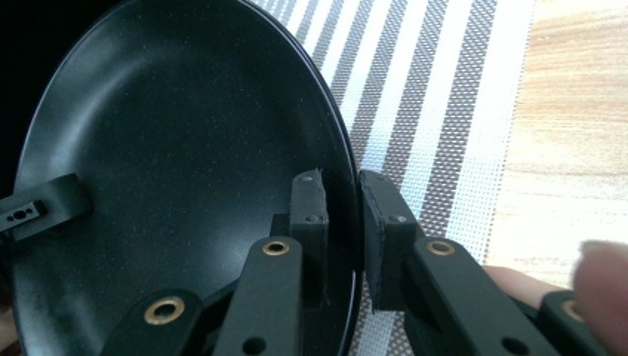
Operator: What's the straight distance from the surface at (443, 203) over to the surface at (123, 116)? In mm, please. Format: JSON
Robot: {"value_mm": 172}
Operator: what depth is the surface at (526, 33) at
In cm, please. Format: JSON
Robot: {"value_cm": 13.5}
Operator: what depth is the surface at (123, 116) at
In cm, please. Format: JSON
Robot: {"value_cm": 17.9}
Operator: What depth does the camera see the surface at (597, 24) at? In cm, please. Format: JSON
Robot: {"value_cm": 12.1}
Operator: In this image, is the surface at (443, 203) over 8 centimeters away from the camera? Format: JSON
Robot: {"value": true}
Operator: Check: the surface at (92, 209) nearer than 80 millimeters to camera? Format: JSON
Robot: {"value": false}
